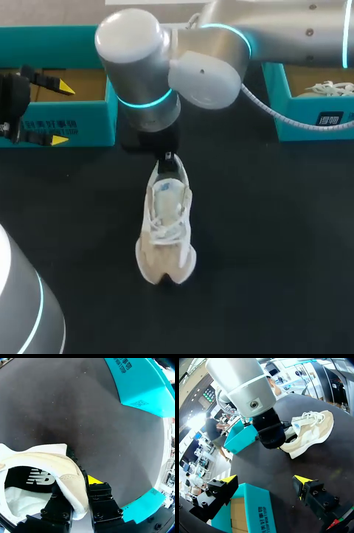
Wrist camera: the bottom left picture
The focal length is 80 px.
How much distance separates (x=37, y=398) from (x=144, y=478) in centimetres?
46.4

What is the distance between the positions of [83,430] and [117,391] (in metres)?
0.156

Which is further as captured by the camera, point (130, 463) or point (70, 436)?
point (130, 463)

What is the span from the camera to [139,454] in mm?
211

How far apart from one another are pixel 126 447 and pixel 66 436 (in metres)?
0.159

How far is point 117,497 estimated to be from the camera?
0.221m

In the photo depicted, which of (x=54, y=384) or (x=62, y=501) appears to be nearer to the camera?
(x=62, y=501)

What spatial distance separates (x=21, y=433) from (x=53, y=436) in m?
0.087

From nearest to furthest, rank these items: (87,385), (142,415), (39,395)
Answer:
(39,395)
(87,385)
(142,415)

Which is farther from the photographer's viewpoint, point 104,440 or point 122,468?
point 122,468

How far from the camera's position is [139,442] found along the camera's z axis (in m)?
0.206

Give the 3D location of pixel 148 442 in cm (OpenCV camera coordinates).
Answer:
(22.4, -1.3, 21.8)

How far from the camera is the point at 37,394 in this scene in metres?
0.126

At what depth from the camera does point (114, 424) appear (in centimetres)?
17.8

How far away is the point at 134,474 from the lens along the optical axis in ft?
0.722

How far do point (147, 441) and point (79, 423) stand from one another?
24.3 centimetres

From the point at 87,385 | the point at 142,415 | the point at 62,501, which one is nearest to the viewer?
the point at 62,501

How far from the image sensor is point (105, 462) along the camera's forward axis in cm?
18.6

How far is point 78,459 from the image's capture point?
170 millimetres

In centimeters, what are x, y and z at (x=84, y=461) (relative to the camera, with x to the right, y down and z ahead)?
(-0.7, 3.6, 17.4)

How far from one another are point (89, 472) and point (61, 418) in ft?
0.470

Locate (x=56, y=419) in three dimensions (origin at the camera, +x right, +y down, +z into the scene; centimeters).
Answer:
(-6.5, -5.7, 14.8)

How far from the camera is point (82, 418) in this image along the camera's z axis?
0.523ft
